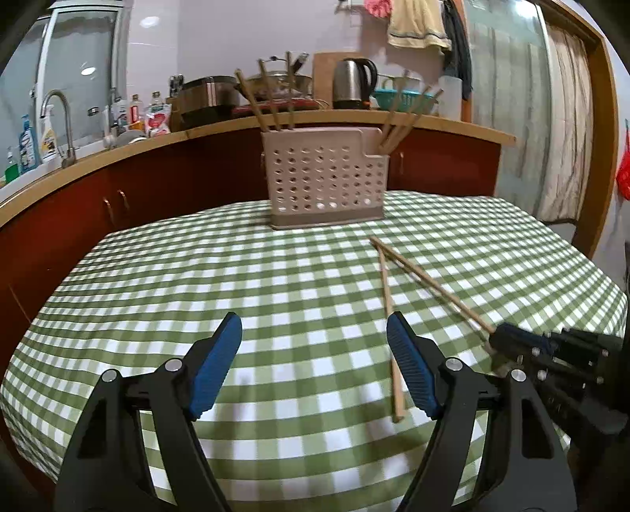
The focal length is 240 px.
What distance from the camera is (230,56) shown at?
3.317 feet

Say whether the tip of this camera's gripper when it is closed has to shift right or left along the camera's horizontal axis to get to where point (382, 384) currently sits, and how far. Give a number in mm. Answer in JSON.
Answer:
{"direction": "right", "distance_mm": 47}

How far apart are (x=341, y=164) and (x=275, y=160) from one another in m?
0.09

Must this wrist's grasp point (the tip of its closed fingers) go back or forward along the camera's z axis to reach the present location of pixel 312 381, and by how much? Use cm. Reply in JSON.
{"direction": "forward", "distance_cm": 2.4}

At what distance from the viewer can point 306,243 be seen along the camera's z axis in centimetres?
32.7

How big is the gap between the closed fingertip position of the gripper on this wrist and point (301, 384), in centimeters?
6.1

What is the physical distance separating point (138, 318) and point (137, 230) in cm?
29.3

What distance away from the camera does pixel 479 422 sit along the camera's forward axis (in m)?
0.11

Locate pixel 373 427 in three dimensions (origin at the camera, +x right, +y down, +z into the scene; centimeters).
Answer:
(3.6, 10.9, 12.1)

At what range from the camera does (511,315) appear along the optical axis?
18.1 centimetres

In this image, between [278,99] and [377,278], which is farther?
[278,99]

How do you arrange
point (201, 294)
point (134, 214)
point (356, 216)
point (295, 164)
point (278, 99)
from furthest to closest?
point (278, 99), point (134, 214), point (356, 216), point (295, 164), point (201, 294)

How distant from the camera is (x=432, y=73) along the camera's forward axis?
2.808 ft

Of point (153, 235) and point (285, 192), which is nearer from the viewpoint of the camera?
point (285, 192)

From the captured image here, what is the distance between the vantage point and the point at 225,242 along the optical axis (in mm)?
341

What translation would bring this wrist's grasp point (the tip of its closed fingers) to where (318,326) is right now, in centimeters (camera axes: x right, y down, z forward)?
(0.3, 2.6, 6.9)

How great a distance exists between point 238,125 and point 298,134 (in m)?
0.54

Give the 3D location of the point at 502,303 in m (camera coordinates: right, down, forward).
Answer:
(0.201, 0.052, 0.199)

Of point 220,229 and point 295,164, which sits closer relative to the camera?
point 295,164

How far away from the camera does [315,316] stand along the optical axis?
0.21 meters

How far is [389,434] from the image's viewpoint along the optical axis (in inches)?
4.53

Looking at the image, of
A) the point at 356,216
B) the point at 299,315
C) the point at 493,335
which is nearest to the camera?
the point at 493,335

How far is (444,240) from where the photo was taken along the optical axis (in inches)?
12.63

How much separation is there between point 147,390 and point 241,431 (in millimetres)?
89

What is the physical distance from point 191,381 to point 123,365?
161 mm

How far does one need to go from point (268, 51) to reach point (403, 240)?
52.44 inches

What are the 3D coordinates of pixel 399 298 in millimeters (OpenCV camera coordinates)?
(83, 43, 226)
